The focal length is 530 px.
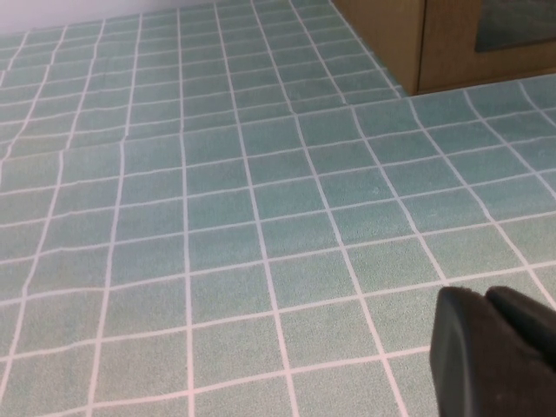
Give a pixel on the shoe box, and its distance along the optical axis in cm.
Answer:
[382,36], 50.4 cm

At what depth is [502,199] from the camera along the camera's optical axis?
34.1 cm

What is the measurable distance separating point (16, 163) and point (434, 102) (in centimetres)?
36.0

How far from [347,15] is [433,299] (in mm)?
420

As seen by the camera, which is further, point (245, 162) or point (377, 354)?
point (245, 162)

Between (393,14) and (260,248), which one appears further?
(393,14)

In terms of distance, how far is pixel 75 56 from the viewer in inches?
25.33

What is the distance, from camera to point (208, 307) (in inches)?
11.97

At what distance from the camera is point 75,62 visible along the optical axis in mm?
628

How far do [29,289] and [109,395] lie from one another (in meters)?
0.107

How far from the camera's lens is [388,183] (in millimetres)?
370

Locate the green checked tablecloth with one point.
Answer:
(218,218)

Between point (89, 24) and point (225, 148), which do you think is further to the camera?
point (89, 24)

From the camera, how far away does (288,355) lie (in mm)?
272

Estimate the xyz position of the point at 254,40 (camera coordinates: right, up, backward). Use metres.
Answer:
(-0.030, 0.199, -0.609)

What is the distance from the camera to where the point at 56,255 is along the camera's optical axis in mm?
357

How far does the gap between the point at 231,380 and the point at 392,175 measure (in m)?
0.188

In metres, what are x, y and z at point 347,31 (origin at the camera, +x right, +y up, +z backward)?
(0.074, 0.202, -0.589)

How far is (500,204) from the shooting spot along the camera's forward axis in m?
0.337
